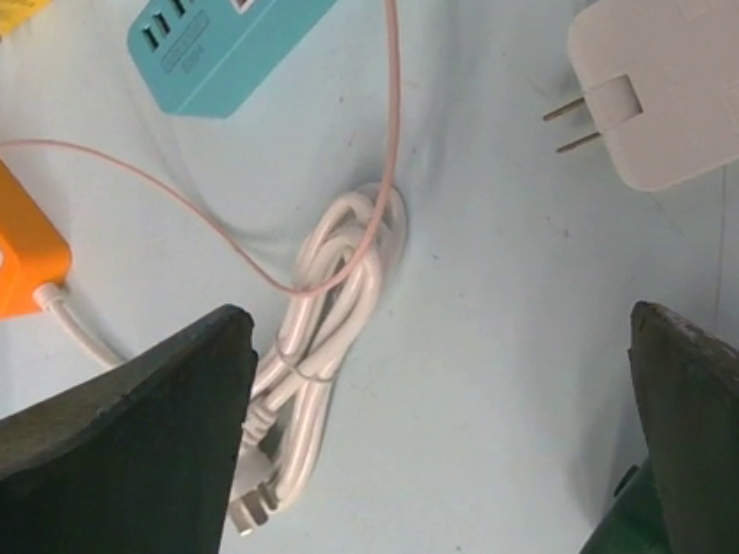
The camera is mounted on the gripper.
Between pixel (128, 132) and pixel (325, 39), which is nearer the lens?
pixel (325, 39)
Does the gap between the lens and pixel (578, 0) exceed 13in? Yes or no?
no
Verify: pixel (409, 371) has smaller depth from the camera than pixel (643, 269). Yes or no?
no
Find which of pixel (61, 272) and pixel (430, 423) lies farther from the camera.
pixel (61, 272)
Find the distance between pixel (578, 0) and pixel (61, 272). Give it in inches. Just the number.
12.6
